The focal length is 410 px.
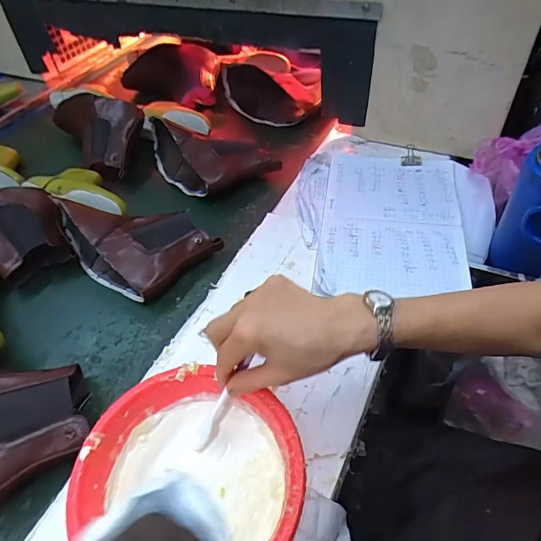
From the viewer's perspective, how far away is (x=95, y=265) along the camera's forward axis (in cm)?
65.3

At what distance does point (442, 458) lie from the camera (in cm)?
45.5

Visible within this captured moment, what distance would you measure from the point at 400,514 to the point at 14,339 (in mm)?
547

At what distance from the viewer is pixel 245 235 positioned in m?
0.67

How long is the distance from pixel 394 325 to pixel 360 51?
540 mm

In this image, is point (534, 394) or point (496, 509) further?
point (534, 394)

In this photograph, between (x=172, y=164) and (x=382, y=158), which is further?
(x=172, y=164)

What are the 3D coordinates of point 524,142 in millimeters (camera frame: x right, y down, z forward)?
(359, -181, 580)

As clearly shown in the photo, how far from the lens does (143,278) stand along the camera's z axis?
22.61 inches

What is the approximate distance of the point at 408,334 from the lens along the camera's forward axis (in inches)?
13.29

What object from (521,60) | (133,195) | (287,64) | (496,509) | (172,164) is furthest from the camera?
(287,64)

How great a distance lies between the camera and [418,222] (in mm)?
619

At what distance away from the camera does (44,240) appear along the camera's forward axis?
2.050ft

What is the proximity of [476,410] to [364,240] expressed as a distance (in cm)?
31.9

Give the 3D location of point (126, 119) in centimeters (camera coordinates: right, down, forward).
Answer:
(-28.1, -29.4, 79.8)

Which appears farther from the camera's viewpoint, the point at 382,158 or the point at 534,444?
the point at 382,158

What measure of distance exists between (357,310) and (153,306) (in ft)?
1.13

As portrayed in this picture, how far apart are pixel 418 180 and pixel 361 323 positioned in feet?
1.44

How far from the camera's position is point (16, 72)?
1121mm

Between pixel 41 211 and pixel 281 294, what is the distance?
49.8 cm

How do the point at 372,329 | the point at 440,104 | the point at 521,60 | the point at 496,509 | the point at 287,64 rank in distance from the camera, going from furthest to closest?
the point at 287,64 → the point at 440,104 → the point at 521,60 → the point at 496,509 → the point at 372,329

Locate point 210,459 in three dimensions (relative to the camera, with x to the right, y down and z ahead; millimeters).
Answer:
(-57, 180, 390)

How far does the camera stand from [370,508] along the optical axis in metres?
0.45
